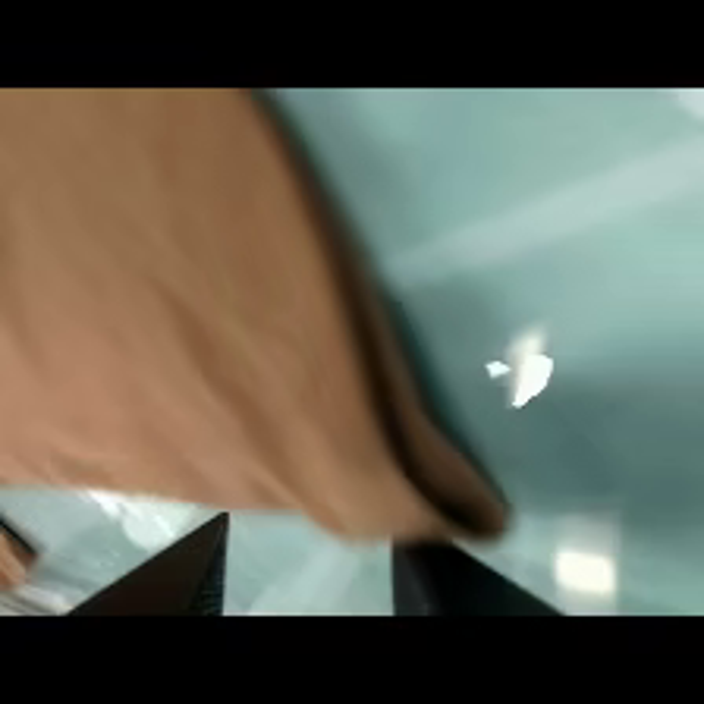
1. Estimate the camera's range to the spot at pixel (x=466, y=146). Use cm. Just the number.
10.5
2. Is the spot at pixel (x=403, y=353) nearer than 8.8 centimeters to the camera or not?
no
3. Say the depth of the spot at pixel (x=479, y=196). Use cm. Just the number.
10.9
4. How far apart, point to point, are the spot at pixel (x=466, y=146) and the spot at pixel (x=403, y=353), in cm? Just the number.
4.3
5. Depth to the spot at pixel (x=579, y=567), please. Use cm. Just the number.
15.1
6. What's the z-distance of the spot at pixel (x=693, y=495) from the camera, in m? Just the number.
0.125
